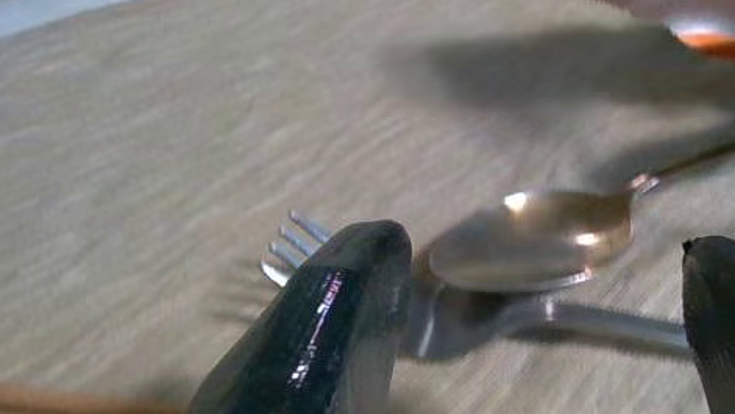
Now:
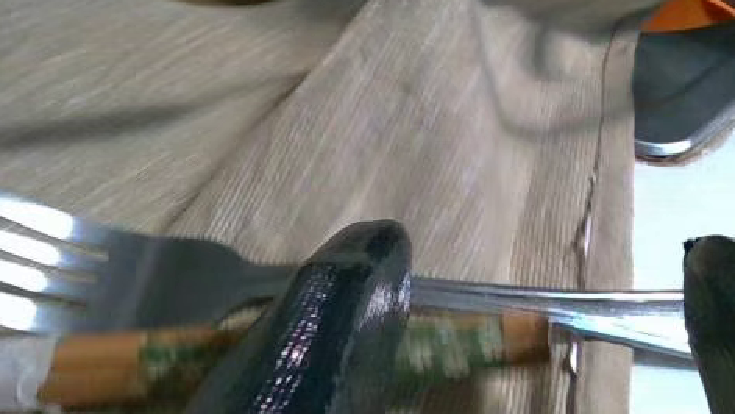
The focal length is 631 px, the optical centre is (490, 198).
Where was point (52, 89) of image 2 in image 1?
[274, 164]
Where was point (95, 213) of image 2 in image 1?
hidden
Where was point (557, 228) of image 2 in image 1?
out of view
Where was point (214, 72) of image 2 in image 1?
[418, 157]
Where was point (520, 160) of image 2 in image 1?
hidden
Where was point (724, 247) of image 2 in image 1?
on the gripper
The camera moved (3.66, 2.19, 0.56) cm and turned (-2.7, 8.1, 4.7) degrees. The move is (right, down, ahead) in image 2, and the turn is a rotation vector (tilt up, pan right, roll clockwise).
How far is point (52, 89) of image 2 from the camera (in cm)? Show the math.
Same point in image 1: (274, 164)
Lens distortion: small
Without the rotation = (274, 164) rotated by (2.7, -8.1, -4.7) degrees = (164, 154)
Parallax in x = 164 - 52 = 112 px
Pixels from centre = 164 - 490 = -326 px
Depth = (focal length × move right - pixels from centre × move ahead) / parallax = (631 × 3.66 - (-326) × 0.56) / 112 = (2309.46 - (-182.56)) / 112 = 2492.02 / 112 = 22.3 cm
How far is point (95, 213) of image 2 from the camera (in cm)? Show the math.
Same point in image 1: hidden, so can't triangulate
Depth ≈ 16.6 cm
